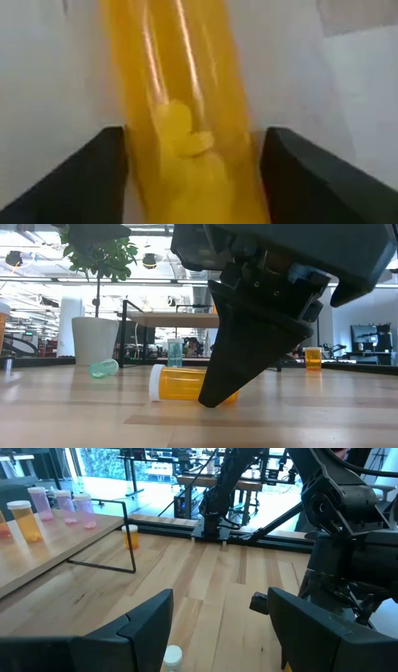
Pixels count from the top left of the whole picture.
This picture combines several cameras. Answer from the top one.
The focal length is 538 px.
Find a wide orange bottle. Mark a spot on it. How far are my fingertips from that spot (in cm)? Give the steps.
Where the fingertips would meet: pixel (197, 152), depth ≈ 10.9 cm
Wide orange bottle: pixel (179, 83), depth ≈ 9.0 cm
Ahead = object depth − fingertip depth = 9.0 − 10.9 = -1.9 cm
Right of the fingertips ≈ -0.5 cm
Down from the fingertips ≈ -1.5 cm
Distance = √(ahead² + right² + down²) = √((-1.9)² + (-0.5)² + (-1.5)²) = 2.5 cm
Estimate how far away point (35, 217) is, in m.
0.07
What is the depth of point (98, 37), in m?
0.10
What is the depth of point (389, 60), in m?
0.10
